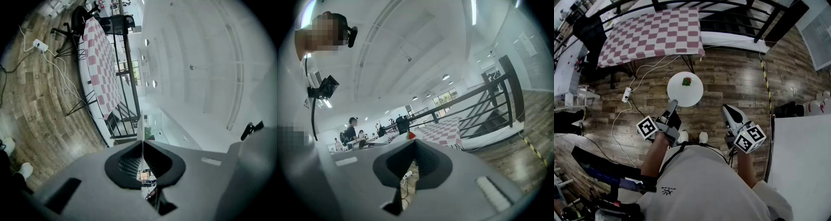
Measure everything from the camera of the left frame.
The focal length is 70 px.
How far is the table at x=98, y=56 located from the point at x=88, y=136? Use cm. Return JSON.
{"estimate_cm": 140.3}
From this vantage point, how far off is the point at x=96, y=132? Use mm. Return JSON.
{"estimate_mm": 1396}
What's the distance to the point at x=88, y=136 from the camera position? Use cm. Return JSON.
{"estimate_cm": 109.4}
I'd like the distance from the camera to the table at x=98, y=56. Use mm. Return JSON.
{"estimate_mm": 485}
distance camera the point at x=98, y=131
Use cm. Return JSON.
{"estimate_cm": 146.1}
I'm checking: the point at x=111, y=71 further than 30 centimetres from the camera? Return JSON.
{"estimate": true}
